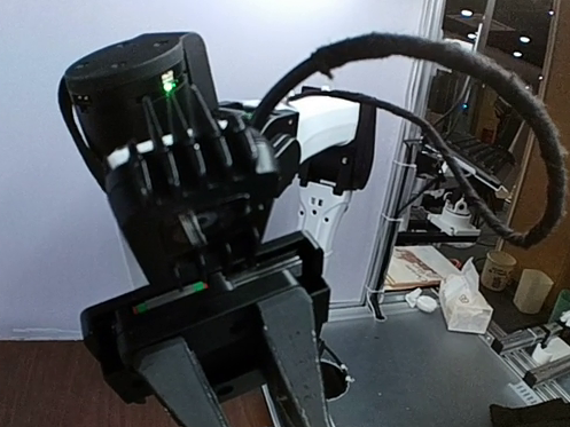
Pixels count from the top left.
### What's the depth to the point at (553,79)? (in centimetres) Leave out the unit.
216.1

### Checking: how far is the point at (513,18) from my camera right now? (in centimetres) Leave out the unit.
320.1

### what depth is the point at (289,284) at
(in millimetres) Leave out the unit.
138

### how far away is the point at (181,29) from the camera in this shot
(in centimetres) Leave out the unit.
54.2

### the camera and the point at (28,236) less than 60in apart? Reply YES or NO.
YES.

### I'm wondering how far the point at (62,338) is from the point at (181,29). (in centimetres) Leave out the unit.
58.0

